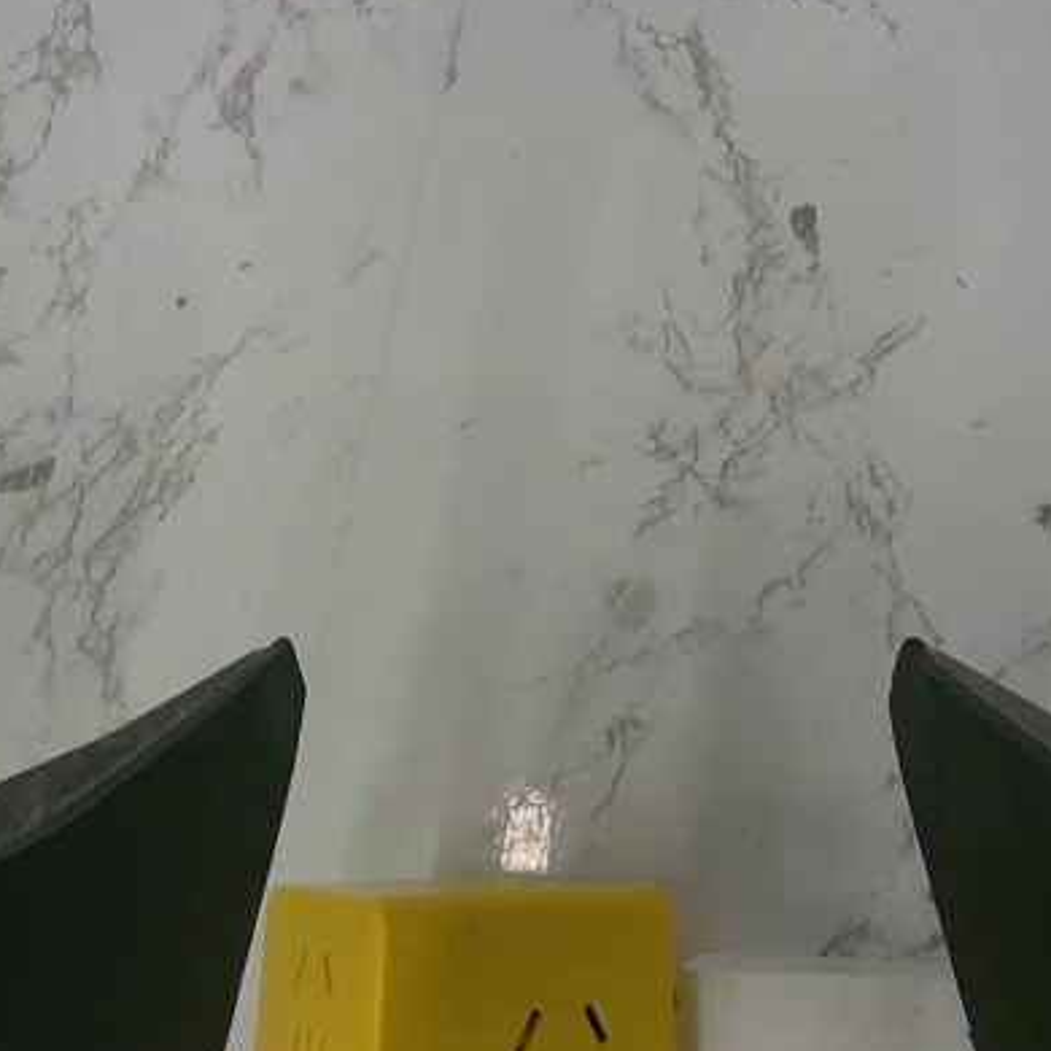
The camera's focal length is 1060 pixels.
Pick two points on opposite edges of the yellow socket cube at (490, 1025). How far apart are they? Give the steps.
Real size: about 8.0 cm
Endpoints: (257, 1025), (677, 1025)
Size in pixels = 677 - 257 = 420 px
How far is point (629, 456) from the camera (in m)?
0.265
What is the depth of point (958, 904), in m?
0.123
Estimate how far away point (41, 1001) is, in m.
0.083
